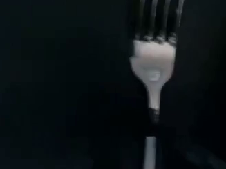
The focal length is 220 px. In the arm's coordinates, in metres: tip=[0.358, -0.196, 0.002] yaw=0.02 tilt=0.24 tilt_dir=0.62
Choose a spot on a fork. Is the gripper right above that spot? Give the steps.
Fork: at (157, 48)
Where the gripper would land: (141, 134)
Gap right in the picture ~ 0.009 m
Gap up in the picture ~ 0.043 m
Picture right, in the arm's axes = (cos(yaw), sin(yaw)) = (cos(0.02), sin(0.02)) = (1.000, 0.020)
Picture up, in the arm's axes = (-sin(yaw), cos(yaw)) = (-0.020, 1.000)
Move = gap right * picture right + gap up * picture up = 0.009 * (1.000, 0.020) + 0.043 * (-0.020, 1.000) = (0.008, 0.043) m
Target = tip + move = (0.358, -0.196) + (0.008, 0.043) = (0.366, -0.153) m
Length of the move = sqrt(0.008**2 + 0.043**2) = 0.044 m
Lined up (within 0.02 m)? 0.044 >= 0.02, so no
